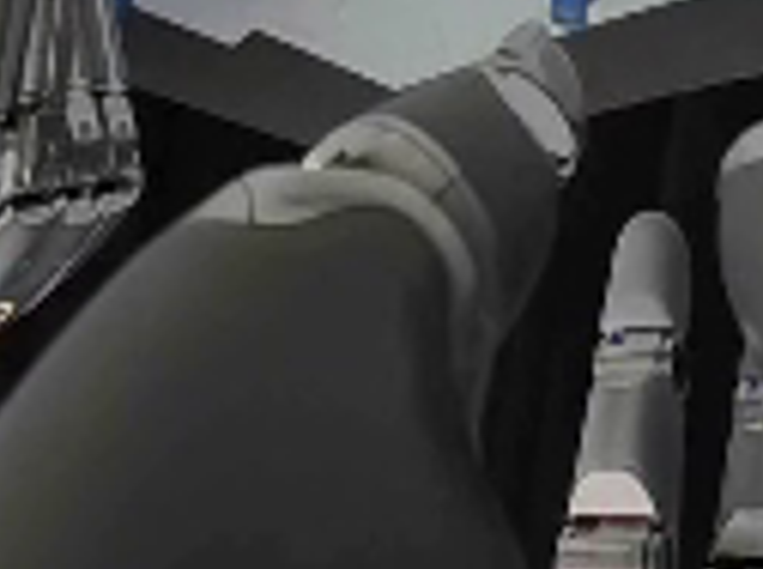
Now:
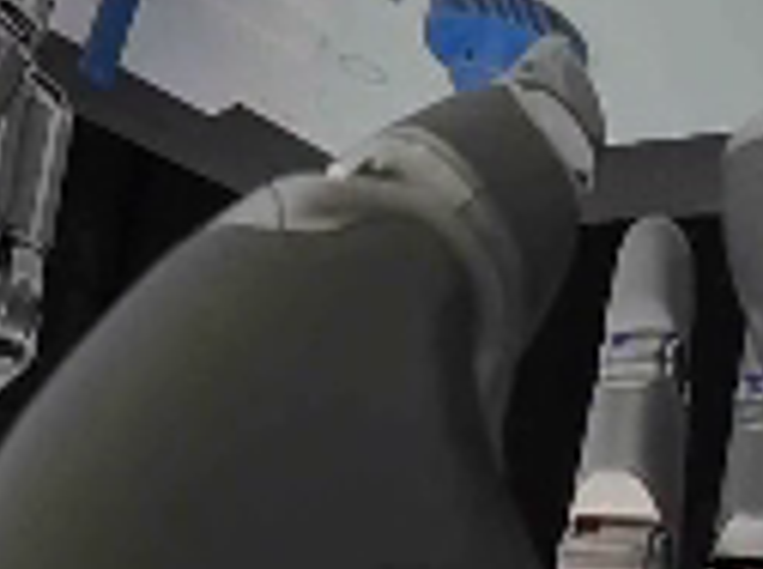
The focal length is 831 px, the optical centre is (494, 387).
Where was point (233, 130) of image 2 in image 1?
[251, 60]
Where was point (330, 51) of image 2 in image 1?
out of view
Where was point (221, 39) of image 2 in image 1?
out of view
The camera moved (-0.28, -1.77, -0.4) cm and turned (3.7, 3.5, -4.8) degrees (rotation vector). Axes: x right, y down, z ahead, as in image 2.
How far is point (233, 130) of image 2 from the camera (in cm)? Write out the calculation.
In image 1: (251, 60)
Lens distortion: too large to triangulate
Estimated depth ≈ 56.3 cm
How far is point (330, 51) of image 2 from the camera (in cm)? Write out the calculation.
In image 1: out of view, so can't triangulate
Estimated depth ≈ 36.0 cm
